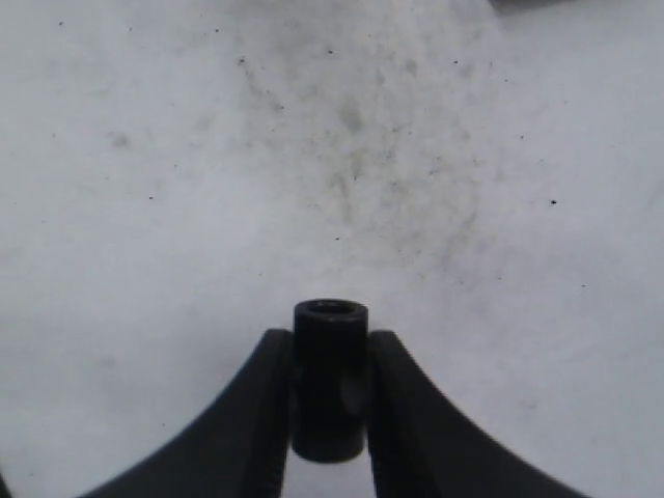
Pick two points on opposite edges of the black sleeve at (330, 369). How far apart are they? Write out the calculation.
True span ≈ 3.6 cm
Opposite edges: (330, 299), (330, 463)
Apparent span = 463 − 299 = 164 px
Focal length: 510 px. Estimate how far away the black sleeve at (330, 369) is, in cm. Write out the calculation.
Distance = focal length × true span / apparent span = 510 × 3.6 / 164 = 11.2 cm
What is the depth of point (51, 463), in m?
0.269
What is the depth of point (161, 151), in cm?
28.4
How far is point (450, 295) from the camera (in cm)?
33.3
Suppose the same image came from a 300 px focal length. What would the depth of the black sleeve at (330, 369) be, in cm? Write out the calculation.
Distance = focal length × true span / apparent span = 300 × 3.6 / 164 = 6.6 cm
